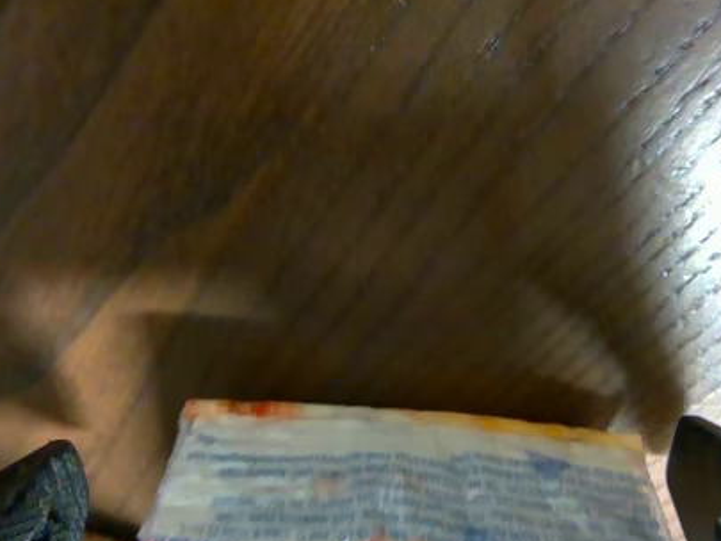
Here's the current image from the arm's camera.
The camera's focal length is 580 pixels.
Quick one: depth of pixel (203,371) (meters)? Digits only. 0.10
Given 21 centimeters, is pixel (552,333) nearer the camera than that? Yes.
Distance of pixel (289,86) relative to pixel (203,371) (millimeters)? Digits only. 51
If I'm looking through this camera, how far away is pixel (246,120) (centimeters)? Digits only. 8
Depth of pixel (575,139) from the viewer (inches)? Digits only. 3
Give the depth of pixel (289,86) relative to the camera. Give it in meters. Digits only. 0.07
